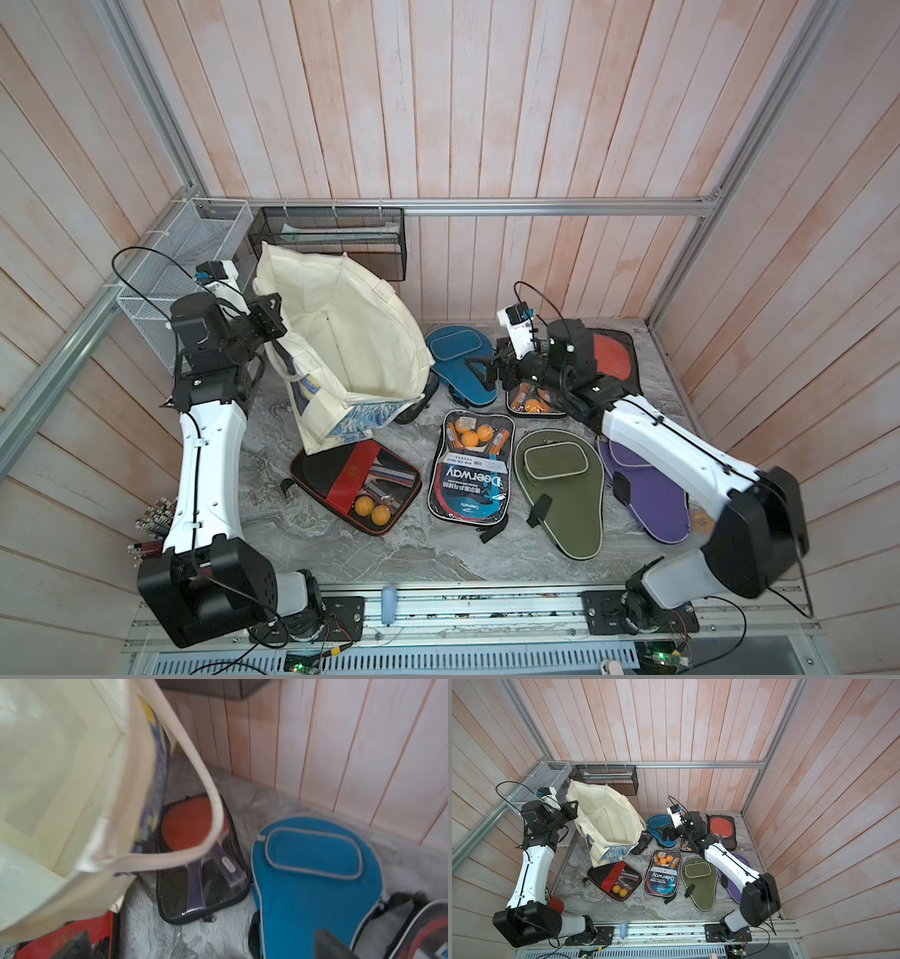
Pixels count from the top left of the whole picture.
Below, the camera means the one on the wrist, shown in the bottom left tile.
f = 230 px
Operator: Between the surface at (328,753) and the surface at (204,902), what's closest to the camera?
A) the surface at (204,902) B) the surface at (328,753)
Robot: A
Operator: For this photo, is the surface at (141,951) or the surface at (274,719) closer to the camera?
A) the surface at (141,951) B) the surface at (274,719)
Robot: A
Operator: What is the depth value of the surface at (261,798)?
A) 219 millimetres B) 350 millimetres C) 137 millimetres D) 560 millimetres
Robot: D
